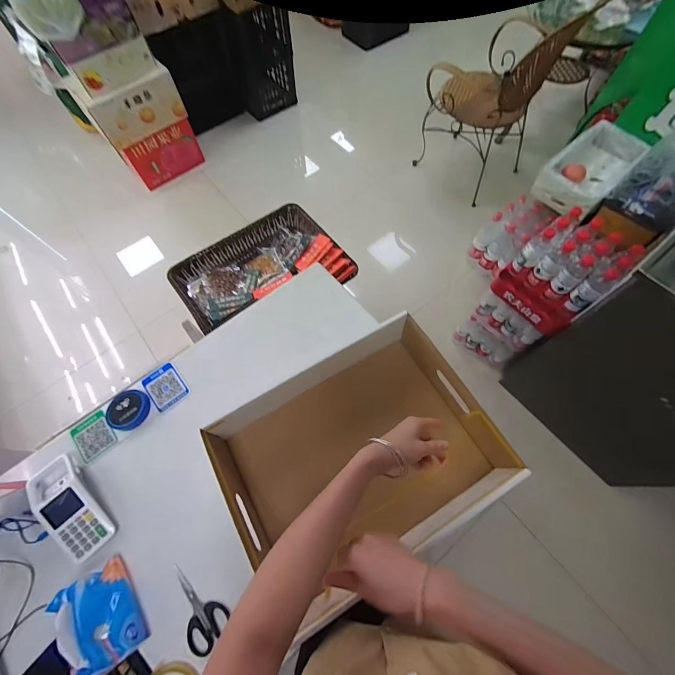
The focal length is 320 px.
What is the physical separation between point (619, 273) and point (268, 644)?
108.0 centimetres

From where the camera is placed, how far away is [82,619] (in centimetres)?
43.7

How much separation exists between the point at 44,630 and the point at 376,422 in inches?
24.90

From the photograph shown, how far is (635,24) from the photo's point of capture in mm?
1247

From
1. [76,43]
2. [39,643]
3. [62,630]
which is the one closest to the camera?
[62,630]

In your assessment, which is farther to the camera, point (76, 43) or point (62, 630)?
point (76, 43)

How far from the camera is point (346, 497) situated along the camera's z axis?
1.280ft

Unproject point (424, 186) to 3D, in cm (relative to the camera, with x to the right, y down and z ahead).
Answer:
(50.1, -87.3, 186.9)

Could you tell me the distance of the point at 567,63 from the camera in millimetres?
1520

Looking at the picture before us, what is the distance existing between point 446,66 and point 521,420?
4.821 ft

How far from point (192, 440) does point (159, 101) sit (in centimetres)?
158.1

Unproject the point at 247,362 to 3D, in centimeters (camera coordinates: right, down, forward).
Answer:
(-18.3, 5.0, 65.4)

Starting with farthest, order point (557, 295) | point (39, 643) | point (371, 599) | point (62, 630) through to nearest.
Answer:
1. point (557, 295)
2. point (39, 643)
3. point (62, 630)
4. point (371, 599)

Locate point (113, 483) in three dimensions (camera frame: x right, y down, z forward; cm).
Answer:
(-39.7, 25.8, 57.1)

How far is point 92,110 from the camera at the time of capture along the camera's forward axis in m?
1.279

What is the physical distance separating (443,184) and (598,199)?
2.645ft

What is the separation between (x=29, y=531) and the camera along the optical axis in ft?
1.663

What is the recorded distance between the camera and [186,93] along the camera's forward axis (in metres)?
1.532

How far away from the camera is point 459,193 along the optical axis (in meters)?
1.741

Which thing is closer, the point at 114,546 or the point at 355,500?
the point at 355,500

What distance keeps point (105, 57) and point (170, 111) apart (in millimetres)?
291

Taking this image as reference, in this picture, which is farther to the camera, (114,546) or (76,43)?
(76,43)

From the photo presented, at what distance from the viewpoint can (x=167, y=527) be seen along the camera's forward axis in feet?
1.802
